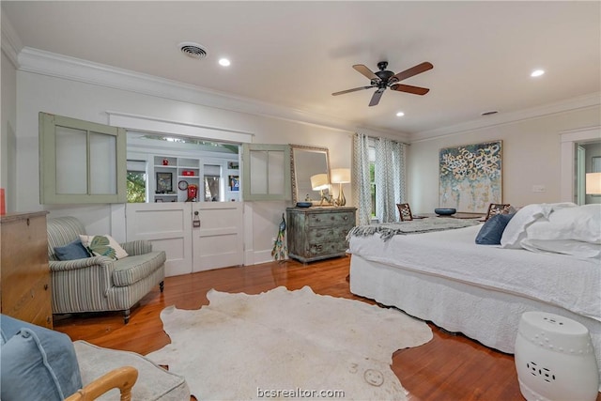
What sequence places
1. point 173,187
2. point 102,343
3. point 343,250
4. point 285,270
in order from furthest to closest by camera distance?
point 173,187, point 343,250, point 285,270, point 102,343

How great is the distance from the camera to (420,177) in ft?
20.9

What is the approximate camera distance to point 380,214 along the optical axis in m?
6.04

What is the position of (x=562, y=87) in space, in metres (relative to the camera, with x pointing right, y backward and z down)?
(3.73, -3.80, -1.60)

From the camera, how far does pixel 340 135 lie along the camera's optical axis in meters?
5.39

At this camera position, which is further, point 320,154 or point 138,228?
point 320,154

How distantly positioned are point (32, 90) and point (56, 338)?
3.29 metres

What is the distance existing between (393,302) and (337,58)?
263 cm

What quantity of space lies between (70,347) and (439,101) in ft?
16.5

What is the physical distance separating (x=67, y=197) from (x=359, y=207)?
15.0 feet

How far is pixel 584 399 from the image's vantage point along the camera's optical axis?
4.27 feet

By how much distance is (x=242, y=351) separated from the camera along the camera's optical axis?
6.11 ft

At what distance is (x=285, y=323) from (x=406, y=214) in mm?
4147

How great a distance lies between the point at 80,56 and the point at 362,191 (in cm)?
479

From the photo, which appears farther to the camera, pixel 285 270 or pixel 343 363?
pixel 285 270

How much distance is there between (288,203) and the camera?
470cm

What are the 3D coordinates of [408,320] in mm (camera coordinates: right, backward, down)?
(940, -2320, 1042)

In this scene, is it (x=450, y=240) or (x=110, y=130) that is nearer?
(x=450, y=240)

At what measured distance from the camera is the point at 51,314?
187cm

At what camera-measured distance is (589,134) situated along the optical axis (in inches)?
163

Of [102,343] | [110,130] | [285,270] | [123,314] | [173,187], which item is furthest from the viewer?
[173,187]

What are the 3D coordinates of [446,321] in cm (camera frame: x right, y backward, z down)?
(117, -214, 97)

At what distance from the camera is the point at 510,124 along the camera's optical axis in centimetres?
496
